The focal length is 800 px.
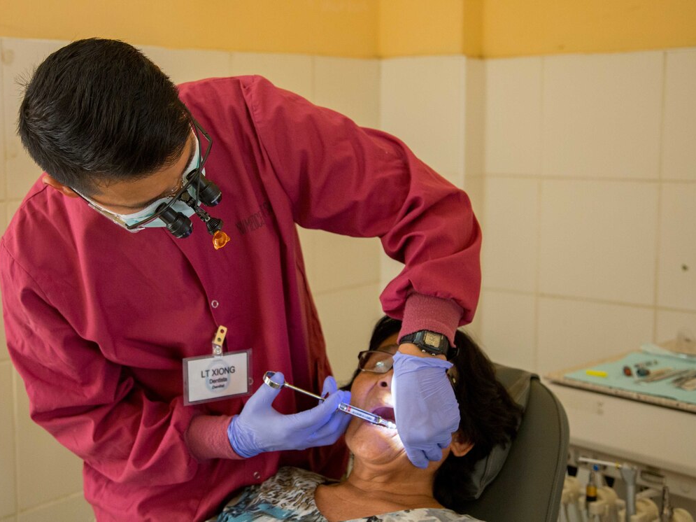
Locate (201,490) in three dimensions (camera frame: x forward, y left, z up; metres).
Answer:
(1.71, 0.32, -0.49)

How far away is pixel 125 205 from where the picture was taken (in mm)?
1249

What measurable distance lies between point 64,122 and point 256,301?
65 centimetres

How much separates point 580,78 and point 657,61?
0.85ft

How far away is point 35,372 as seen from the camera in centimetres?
156

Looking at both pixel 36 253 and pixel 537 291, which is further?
pixel 537 291

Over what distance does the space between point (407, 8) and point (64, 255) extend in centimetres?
196

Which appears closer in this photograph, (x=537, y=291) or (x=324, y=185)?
(x=324, y=185)

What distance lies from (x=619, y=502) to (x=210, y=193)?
1.23 metres

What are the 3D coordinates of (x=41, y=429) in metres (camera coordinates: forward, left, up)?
(2.21, 0.85, -0.47)

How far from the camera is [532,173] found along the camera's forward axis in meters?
2.92

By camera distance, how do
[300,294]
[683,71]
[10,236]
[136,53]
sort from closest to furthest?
1. [136,53]
2. [10,236]
3. [300,294]
4. [683,71]

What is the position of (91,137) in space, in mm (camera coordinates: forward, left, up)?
(1096, 354, 171)

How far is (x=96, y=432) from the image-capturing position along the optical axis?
5.15 ft

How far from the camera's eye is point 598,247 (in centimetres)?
280

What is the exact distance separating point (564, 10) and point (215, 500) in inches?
80.2

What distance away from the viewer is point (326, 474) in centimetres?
200

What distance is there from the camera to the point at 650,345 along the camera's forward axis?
7.87ft

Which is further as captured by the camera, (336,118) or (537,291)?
(537,291)

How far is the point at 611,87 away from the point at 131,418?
1.95 meters

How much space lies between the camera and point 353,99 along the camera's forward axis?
299 centimetres

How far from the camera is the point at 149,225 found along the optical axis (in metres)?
1.33

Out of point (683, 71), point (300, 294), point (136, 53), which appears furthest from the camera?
point (683, 71)
